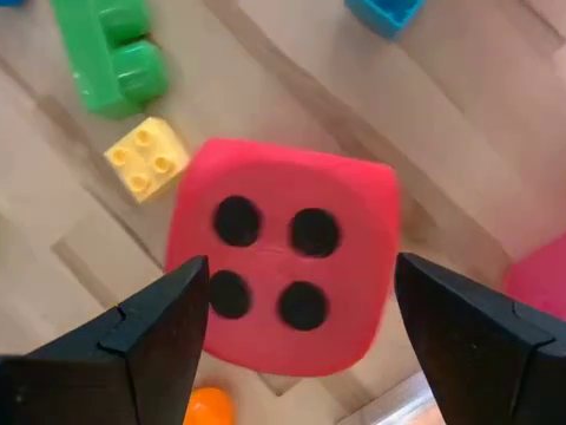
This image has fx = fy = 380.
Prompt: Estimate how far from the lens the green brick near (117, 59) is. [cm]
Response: 18.3 cm or so.

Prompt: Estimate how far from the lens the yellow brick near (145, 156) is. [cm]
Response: 19.5 cm or so.

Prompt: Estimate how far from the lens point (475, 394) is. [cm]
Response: 7.4 cm or so.

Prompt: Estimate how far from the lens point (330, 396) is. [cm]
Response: 21.8 cm or so.

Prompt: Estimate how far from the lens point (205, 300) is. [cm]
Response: 9.8 cm or so.

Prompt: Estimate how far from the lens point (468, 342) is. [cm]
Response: 7.5 cm or so.

